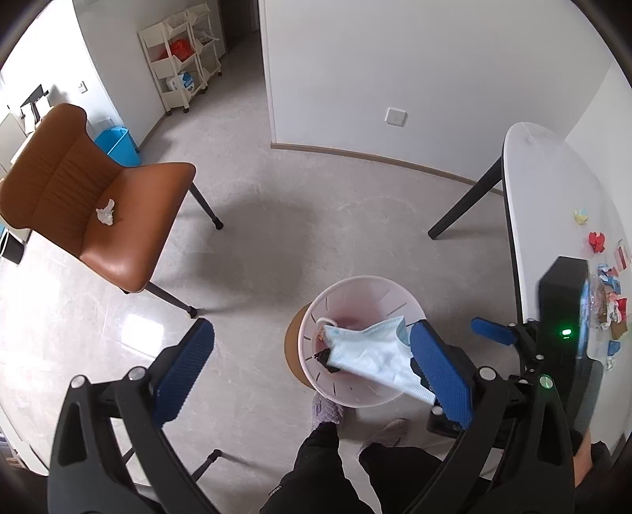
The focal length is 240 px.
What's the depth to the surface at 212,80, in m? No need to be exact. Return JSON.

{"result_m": 1.7}

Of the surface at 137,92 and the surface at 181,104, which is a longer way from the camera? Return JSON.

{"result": "surface at 181,104"}

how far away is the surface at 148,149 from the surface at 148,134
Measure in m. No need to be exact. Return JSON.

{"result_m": 0.2}

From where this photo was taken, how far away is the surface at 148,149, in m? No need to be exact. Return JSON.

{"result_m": 1.3}

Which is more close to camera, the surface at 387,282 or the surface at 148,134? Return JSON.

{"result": "surface at 387,282"}

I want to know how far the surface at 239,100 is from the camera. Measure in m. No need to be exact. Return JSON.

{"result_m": 1.5}

